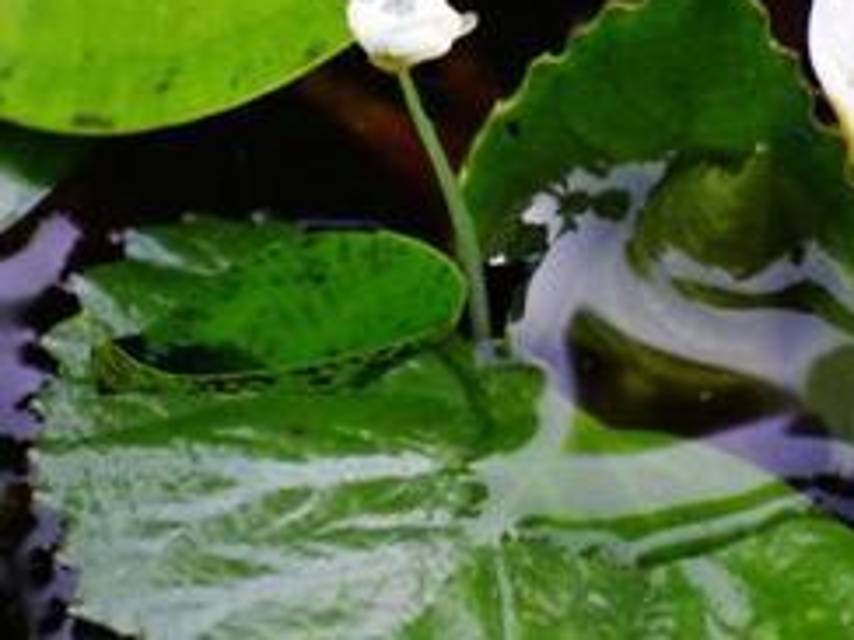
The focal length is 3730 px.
approx. length of the large round leaf at <271, 306>	39mm.
